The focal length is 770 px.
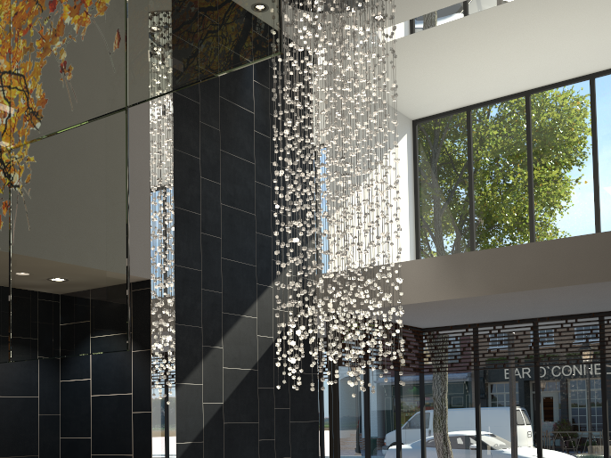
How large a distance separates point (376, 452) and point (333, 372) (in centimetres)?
144

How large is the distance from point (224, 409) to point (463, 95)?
5901 millimetres

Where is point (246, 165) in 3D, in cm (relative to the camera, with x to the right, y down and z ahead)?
(-63, -65, 850)

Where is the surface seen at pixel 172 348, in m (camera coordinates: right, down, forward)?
(-1.24, 1.11, 7.13)

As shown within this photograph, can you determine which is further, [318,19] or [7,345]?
[318,19]

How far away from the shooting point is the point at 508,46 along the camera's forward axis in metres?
9.78

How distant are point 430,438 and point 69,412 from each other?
543 centimetres

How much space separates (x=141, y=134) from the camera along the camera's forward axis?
7.31 meters

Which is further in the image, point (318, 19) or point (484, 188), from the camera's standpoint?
point (484, 188)

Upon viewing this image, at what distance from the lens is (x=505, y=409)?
10186 millimetres

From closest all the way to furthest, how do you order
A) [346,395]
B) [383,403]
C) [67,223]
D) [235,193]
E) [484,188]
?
[67,223] < [235,193] < [346,395] < [383,403] < [484,188]

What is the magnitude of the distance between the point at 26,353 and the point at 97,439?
220 inches

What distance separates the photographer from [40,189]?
6.68ft

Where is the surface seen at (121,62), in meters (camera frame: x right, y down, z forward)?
(-0.43, -0.38, 1.92)

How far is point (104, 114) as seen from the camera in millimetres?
1931

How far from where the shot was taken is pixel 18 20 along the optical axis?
2.20m

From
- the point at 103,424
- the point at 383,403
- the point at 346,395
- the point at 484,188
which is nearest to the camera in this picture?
the point at 103,424

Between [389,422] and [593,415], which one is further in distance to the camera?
[389,422]

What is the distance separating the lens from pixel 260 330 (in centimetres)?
823

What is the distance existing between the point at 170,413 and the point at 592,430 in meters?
5.61

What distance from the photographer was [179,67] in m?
1.80

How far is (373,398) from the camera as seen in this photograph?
32.5 ft

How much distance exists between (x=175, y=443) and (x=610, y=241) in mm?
4658
